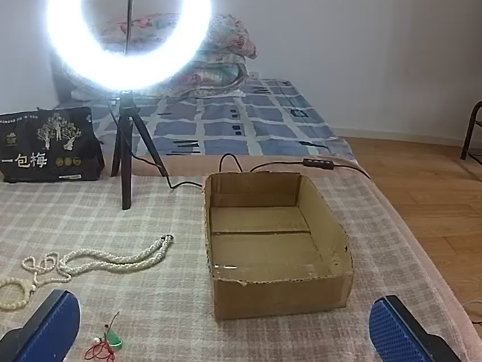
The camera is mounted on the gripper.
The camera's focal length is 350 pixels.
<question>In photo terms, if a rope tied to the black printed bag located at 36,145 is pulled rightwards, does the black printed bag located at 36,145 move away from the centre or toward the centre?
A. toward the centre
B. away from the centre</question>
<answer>A</answer>
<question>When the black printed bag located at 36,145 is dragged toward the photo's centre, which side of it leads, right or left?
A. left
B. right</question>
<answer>B</answer>
